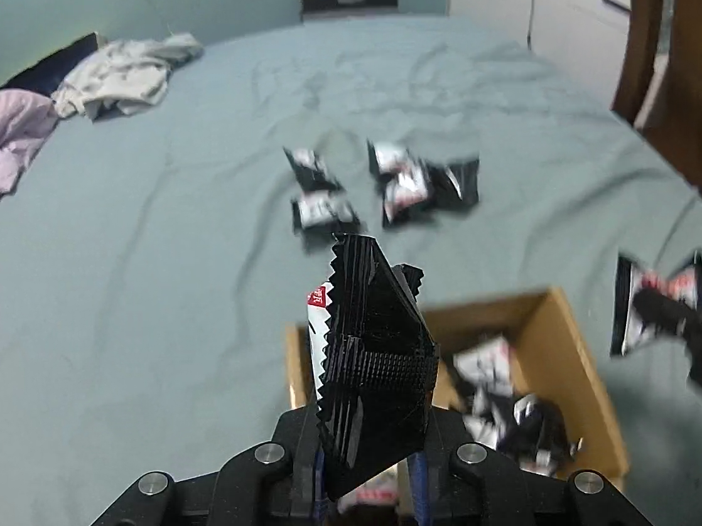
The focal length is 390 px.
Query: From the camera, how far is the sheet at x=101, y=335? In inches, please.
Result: 11.3
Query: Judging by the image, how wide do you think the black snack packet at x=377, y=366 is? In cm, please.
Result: 2.6
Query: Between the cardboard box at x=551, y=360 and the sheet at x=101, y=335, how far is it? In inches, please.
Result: 14.6
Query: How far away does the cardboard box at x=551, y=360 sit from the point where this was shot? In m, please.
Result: 0.239
